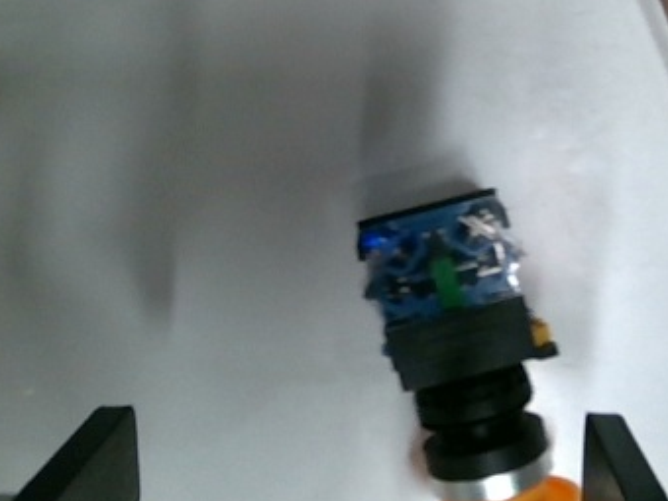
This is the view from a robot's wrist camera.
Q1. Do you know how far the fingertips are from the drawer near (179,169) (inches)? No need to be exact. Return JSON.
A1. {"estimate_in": 3}

